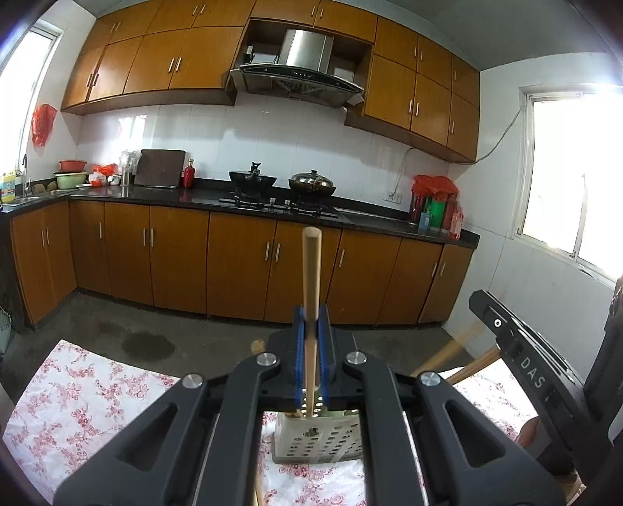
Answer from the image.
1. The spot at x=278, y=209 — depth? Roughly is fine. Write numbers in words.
One hundred thirty centimetres.
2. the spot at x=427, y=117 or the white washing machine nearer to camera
No white washing machine in view.
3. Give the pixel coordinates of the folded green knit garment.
Not in frame.
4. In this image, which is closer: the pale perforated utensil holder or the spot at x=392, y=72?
The pale perforated utensil holder.
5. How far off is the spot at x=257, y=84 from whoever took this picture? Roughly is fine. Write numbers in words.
One hundred twenty-seven centimetres.
